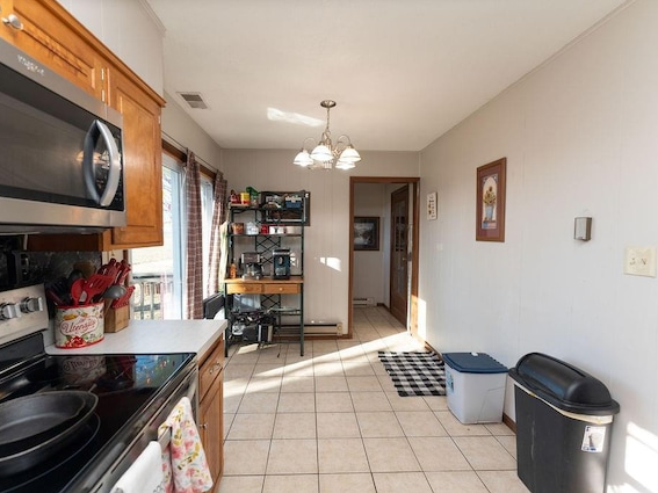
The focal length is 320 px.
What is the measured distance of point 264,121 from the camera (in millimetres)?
2994

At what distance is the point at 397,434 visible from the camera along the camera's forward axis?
221 centimetres

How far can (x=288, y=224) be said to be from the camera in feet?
13.0

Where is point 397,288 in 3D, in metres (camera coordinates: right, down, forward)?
(1.12, 0.69, 5.32)

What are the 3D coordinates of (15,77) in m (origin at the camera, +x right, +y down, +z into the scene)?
(-0.74, -0.40, 0.74)

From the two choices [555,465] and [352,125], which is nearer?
[555,465]

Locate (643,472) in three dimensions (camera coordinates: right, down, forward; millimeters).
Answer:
(1336, 963, 1399)

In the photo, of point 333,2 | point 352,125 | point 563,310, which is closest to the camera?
point 333,2

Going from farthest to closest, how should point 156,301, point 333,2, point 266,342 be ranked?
point 266,342 → point 156,301 → point 333,2

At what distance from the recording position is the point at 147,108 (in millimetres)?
1433

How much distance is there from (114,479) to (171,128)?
2425 millimetres

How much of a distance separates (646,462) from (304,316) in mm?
3238

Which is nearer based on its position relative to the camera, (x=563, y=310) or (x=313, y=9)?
(x=313, y=9)

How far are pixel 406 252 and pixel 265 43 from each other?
11.9ft

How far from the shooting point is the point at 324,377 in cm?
305

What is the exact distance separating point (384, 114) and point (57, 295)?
2609mm

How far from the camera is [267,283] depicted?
358 cm

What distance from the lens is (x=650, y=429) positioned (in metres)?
1.36

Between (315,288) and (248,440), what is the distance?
2214 mm

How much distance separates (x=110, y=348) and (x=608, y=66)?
2592 millimetres

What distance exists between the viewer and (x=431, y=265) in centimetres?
382

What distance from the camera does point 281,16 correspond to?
5.10 ft

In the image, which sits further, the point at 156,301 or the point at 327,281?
the point at 327,281
